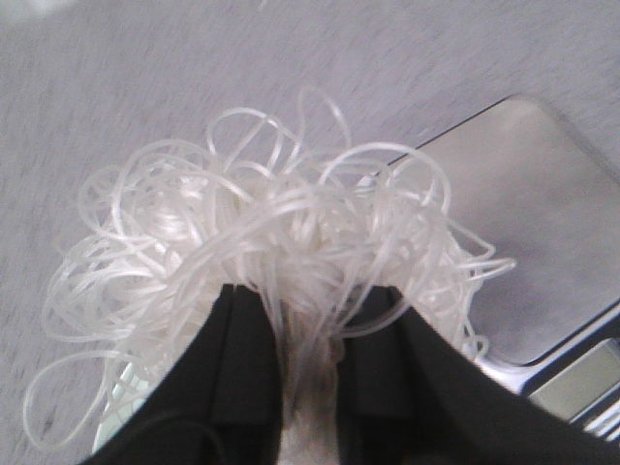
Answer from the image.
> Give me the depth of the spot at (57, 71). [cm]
About 42.7 centimetres.
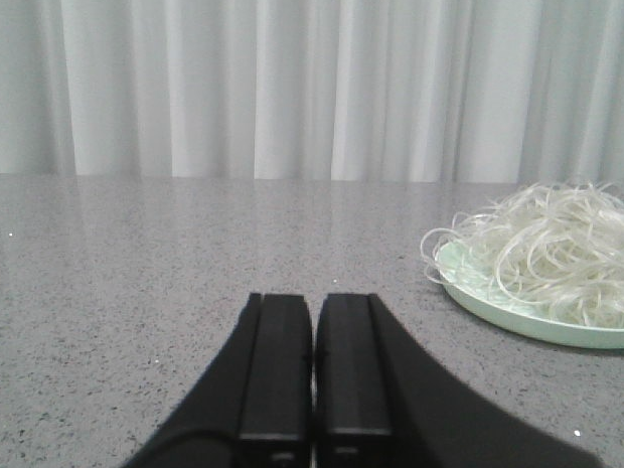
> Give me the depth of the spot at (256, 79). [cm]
About 76.4 centimetres.
